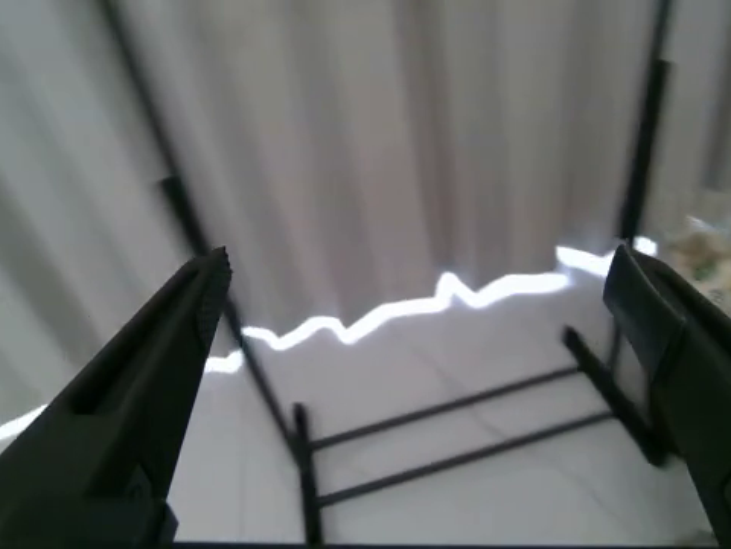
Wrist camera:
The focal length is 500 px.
viewer distance to the surface at 332,500 (millimeters) ... 1024
measured depth of the surface at 498,69 (millimeters) ... 1087
depth of the surface at 300,467 (millimeters) ... 1040
the surface at 576,185 range from camera (millimeters) ... 1263
measured depth of the surface at 326,252 (millimeters) ... 1257
farther from camera (the surface at 558,98 vs the surface at 408,313) ... surface at 408,313
